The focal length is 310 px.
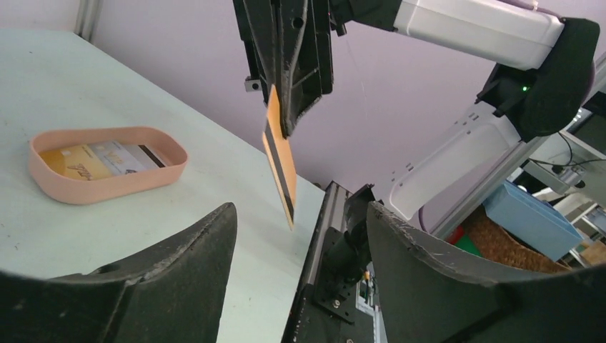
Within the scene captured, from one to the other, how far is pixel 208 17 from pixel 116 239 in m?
0.560

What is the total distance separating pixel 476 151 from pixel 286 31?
0.300 m

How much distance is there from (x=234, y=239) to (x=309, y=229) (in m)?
0.453

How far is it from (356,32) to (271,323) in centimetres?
59.1

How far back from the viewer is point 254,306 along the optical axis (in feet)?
1.256

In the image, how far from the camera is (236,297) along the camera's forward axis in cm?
38.0

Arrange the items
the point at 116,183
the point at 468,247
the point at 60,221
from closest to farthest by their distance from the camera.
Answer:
the point at 60,221, the point at 116,183, the point at 468,247

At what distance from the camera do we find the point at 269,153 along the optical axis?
0.575 feet

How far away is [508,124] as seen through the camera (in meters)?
0.370

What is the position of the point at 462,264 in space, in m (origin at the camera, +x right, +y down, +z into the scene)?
(0.038, 0.022, 0.074)

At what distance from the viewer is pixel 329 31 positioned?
25.0 cm

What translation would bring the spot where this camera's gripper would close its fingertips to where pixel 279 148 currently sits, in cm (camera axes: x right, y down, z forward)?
(-1.5, -3.3, 4.5)

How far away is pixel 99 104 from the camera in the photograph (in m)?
0.546

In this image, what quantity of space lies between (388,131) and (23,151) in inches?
26.10

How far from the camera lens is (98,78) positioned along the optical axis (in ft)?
2.007

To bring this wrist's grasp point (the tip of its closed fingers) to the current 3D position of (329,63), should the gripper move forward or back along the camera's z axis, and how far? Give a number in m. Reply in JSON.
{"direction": "forward", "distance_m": 0.107}

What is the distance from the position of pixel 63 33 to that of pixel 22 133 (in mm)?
412

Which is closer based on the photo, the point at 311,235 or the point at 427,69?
the point at 311,235

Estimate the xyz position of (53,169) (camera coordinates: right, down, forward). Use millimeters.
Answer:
(-302, -3, 367)

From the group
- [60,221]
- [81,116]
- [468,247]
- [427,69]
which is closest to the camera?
[60,221]

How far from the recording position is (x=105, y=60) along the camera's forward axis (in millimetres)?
686

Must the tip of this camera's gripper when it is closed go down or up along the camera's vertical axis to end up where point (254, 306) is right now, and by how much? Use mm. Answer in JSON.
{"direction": "down", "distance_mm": 150}

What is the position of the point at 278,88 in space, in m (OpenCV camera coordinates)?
(-0.018, -0.056, 0.206)

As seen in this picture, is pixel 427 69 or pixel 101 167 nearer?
pixel 101 167

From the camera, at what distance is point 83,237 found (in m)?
0.337

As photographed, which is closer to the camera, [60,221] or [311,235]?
[60,221]

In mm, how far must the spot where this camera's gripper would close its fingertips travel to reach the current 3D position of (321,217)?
502
